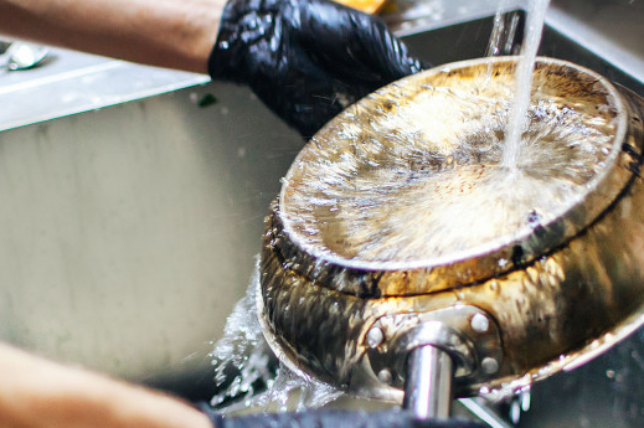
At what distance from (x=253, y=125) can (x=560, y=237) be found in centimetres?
71

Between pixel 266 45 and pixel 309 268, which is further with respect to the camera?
pixel 266 45

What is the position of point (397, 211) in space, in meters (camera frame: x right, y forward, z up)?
(0.06, 0.74, 0.00)

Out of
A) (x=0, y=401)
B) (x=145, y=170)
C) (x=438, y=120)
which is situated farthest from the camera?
(x=145, y=170)

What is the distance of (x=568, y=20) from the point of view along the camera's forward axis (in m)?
1.27

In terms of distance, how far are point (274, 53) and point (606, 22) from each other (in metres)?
0.46

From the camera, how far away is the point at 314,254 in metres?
0.71

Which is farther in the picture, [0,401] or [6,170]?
[6,170]

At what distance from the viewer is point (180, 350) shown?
140 cm

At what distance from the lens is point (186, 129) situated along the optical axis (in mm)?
1274

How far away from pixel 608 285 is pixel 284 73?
50cm

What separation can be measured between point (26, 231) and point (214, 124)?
27 centimetres

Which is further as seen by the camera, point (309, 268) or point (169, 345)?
point (169, 345)

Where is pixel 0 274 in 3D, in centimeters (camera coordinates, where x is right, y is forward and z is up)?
(-41, 126, -8)

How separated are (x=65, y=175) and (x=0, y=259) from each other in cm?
14

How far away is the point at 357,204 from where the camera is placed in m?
0.76

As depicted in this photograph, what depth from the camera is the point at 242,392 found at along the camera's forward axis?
55.0 inches

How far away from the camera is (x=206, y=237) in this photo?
136cm

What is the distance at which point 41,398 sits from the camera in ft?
1.68

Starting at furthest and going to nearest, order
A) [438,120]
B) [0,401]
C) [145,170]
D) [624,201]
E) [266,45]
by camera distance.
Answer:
1. [145,170]
2. [266,45]
3. [438,120]
4. [624,201]
5. [0,401]

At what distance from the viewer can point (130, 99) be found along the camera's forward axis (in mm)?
1220

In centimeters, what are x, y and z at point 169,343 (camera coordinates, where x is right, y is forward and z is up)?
(-21, 139, -18)

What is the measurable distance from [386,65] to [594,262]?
449 mm
